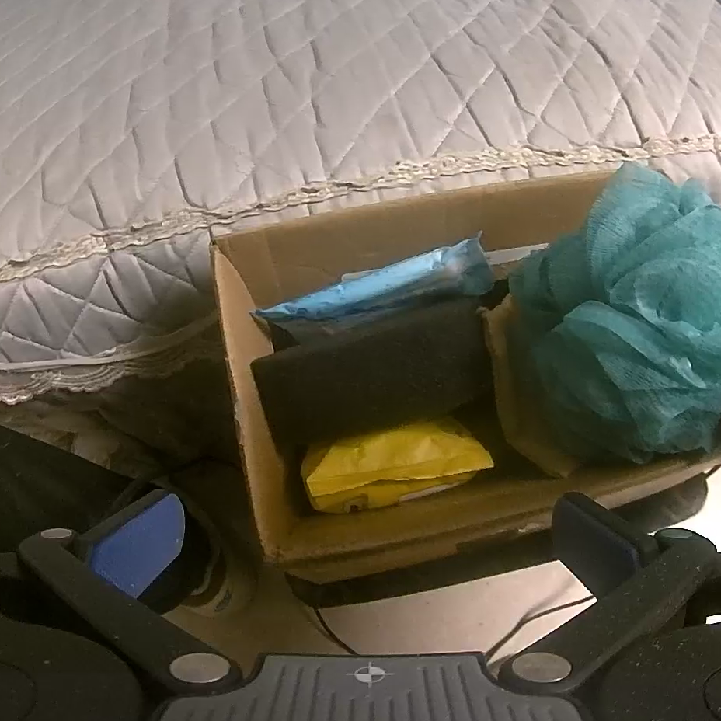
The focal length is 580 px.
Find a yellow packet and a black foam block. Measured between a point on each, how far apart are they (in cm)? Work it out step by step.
Yellow packet: at (390, 463), depth ~ 25.5 cm
Black foam block: at (374, 374), depth ~ 25.2 cm
Gap in the image plane ~ 4.1 cm
Depth gap = 25.5 - 25.2 = 0.3 cm
Total distance = sqrt(gap in the image plane**2 + depth gap**2) = sqrt(4.1**2 + 0.3**2) = 4.1 cm
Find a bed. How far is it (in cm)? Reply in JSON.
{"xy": [296, 64], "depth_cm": 35.1}
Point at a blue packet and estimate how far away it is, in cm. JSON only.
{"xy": [381, 290], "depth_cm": 27.9}
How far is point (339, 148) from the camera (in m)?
0.32
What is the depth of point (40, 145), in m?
0.32
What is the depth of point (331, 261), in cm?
29.4
